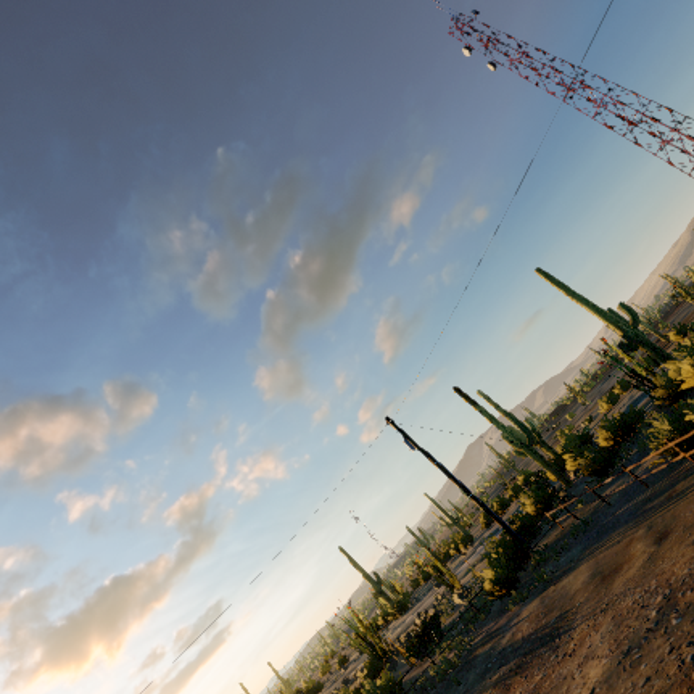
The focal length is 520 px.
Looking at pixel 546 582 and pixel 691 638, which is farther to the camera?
pixel 546 582

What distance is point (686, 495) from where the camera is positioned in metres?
13.3

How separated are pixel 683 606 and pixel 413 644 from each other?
740 inches

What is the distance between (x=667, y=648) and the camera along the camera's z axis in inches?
291

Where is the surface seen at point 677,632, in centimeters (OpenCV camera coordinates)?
(492, 430, 761)

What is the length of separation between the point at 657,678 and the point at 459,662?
1220cm

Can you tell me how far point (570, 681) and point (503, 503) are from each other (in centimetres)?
5428

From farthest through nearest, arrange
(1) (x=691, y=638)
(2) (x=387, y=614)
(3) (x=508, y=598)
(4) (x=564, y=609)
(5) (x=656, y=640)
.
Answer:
(2) (x=387, y=614)
(3) (x=508, y=598)
(4) (x=564, y=609)
(5) (x=656, y=640)
(1) (x=691, y=638)

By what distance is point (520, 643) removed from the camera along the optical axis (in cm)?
1385

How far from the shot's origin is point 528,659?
12.2 metres

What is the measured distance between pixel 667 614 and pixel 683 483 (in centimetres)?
714

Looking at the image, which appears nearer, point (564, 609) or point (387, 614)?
point (564, 609)

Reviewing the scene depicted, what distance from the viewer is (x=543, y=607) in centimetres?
1482

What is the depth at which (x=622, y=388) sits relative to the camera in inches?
2617

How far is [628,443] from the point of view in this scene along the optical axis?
26662 mm

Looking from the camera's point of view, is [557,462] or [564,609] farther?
[557,462]

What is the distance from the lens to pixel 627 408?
42502 millimetres

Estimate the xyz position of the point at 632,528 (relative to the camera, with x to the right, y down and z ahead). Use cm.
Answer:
(802, 522, 1454)

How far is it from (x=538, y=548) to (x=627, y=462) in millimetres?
5434

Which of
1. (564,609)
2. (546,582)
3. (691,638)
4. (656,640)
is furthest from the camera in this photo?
(546,582)

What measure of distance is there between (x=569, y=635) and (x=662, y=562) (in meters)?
2.65

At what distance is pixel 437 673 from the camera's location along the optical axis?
18903 mm

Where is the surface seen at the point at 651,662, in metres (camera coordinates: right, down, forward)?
(4.45, 4.66, 7.40)
